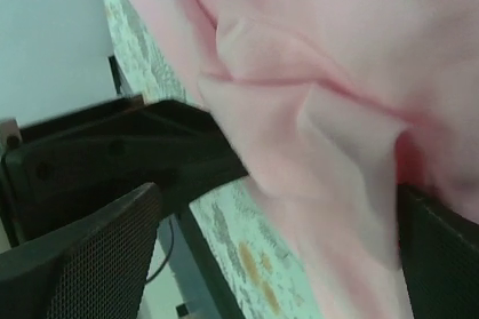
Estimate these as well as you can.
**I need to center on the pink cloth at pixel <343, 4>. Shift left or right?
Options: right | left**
right

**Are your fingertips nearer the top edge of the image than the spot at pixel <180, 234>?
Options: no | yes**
yes

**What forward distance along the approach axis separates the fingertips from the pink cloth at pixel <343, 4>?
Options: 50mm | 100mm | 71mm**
50mm

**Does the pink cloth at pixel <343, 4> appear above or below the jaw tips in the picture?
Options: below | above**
above

